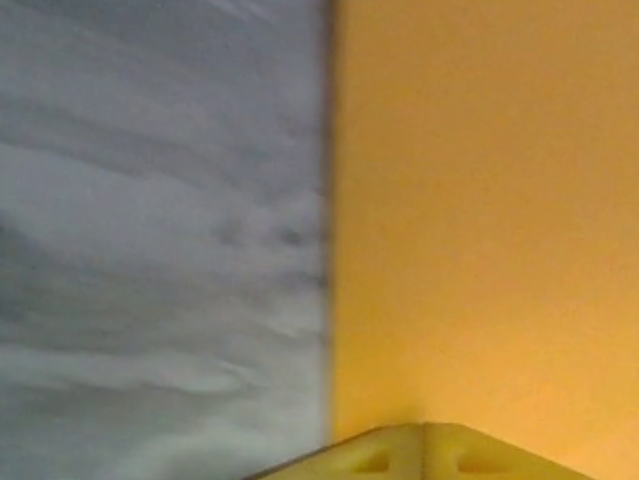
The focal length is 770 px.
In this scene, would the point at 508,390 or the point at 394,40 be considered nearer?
the point at 394,40

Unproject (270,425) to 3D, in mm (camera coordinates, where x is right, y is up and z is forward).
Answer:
(-5, -19, 81)

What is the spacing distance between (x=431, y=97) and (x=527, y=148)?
18 mm

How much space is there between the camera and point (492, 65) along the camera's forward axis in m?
0.084

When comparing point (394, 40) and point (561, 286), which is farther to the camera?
point (561, 286)

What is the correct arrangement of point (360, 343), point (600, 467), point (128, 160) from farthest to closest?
point (600, 467) → point (360, 343) → point (128, 160)

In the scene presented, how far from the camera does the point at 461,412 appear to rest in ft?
0.323

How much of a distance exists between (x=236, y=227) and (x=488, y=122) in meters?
0.033

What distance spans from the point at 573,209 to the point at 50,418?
0.067 m

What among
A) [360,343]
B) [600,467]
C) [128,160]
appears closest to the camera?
[128,160]

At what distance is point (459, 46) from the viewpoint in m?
0.080

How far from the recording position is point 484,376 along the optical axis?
9.9 cm

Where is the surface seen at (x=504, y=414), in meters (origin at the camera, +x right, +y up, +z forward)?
(0.025, -0.024, 0.104)

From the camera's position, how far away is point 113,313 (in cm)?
6.7

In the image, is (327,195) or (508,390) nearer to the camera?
(327,195)

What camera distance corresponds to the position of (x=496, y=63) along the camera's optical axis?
0.084 meters

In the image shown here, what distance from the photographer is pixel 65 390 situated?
0.218ft

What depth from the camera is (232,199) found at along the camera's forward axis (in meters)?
0.070

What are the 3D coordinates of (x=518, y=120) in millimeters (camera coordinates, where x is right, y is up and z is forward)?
(24, 14, 89)

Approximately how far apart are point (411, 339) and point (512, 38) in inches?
1.42

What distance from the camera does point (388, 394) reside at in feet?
0.292

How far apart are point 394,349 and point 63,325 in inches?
1.46

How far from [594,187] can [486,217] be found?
22mm
